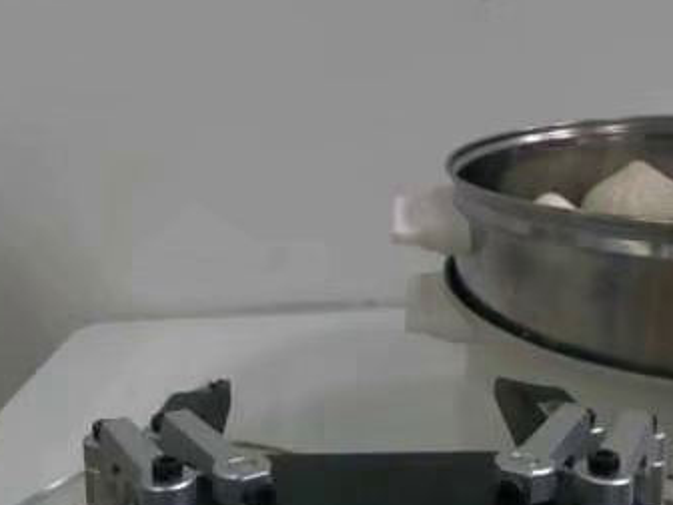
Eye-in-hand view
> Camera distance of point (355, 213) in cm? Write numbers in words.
seventy-three centimetres
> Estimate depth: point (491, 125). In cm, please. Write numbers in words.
sixty-nine centimetres
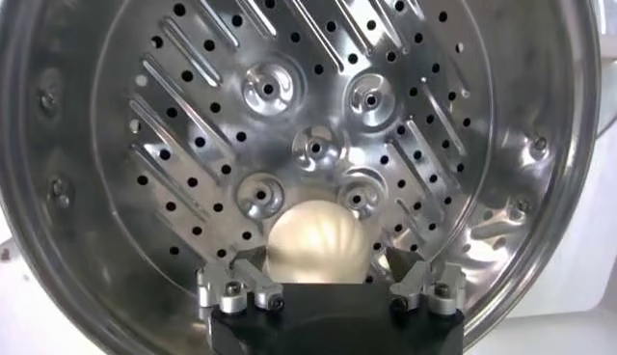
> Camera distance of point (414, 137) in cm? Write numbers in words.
twenty-three centimetres
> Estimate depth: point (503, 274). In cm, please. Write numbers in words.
twenty centimetres
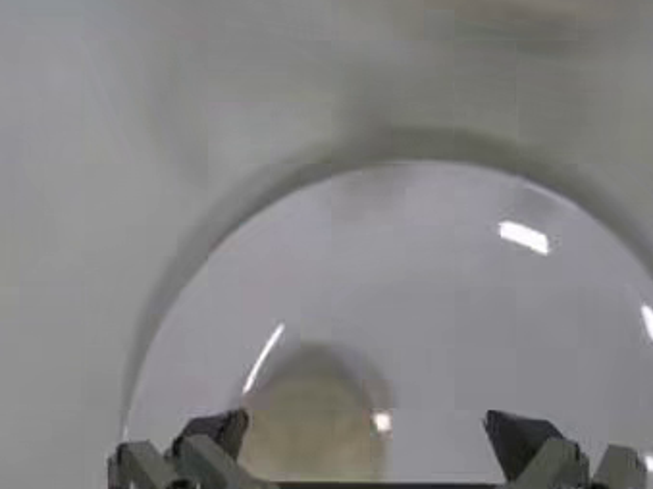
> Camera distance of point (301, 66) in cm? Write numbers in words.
thirty-six centimetres
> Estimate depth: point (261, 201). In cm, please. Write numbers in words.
thirty-five centimetres
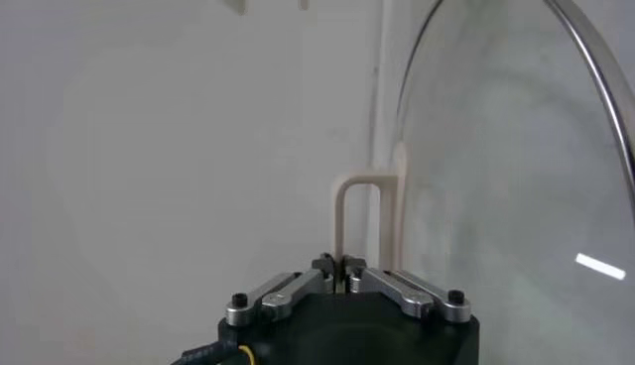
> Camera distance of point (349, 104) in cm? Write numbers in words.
fifty-eight centimetres
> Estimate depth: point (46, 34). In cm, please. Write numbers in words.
fifty-two centimetres
